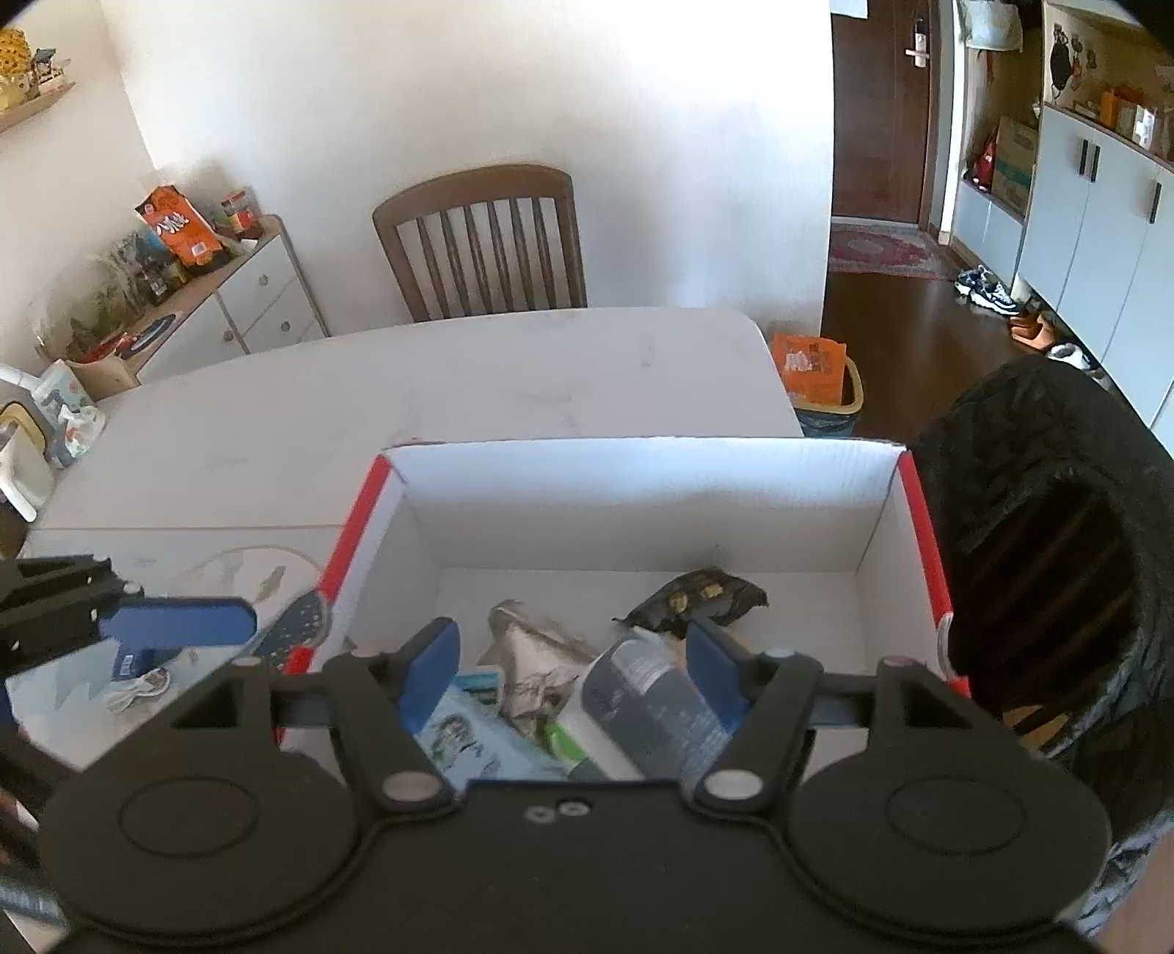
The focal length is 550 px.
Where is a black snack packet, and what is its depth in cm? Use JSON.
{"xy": [715, 594], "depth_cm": 27.1}
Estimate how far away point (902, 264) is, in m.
1.989
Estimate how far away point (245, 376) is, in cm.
60.8
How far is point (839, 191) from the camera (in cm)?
220.8
